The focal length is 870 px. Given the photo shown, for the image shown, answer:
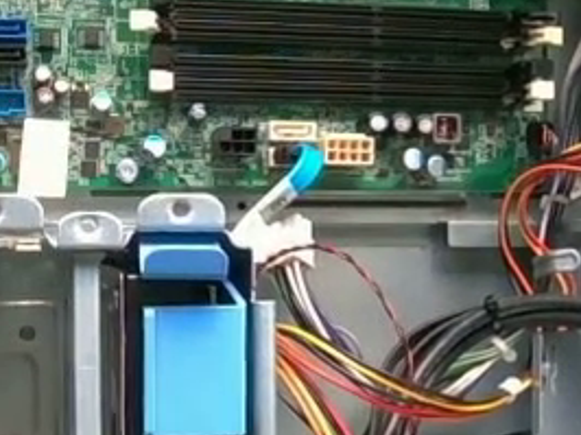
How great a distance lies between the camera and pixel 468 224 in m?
0.343

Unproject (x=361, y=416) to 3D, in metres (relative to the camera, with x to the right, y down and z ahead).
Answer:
(0.026, 0.074, 0.322)

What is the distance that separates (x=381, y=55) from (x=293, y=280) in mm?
89

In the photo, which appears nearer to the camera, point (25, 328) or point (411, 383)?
point (411, 383)

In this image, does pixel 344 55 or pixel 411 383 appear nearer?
pixel 411 383

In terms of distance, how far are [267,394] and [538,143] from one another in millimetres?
196

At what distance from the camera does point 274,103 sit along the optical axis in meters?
0.317

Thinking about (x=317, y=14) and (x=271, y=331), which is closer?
(x=271, y=331)

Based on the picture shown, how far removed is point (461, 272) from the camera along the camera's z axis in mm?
351

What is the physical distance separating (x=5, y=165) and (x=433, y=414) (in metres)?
0.163

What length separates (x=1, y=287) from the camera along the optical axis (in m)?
0.301

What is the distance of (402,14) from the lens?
1.077 feet

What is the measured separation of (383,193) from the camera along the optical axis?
13.07 inches

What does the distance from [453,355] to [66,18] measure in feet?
0.580

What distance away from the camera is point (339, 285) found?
0.336 metres

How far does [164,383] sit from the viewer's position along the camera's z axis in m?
0.165

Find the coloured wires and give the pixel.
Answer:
[363, 381]

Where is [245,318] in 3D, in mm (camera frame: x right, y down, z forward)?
(-10, 21, 178)
